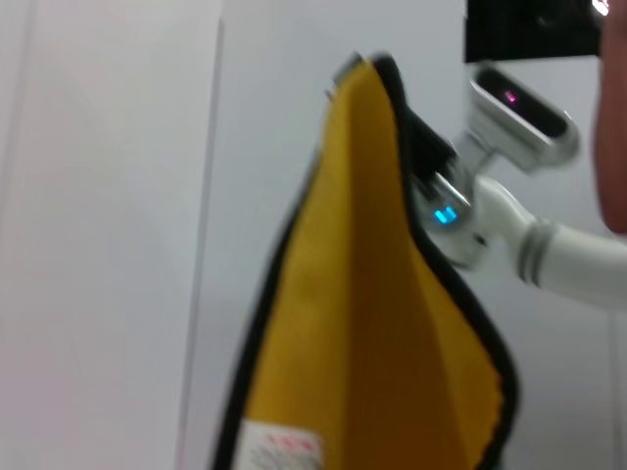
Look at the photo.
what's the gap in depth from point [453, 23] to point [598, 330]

Looks like 0.419 m.

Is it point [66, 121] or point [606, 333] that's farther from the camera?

It's point [606, 333].

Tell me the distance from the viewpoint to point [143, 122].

Roughly 0.775 m.

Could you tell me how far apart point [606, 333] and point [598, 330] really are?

About 0.019 m, straight-line.

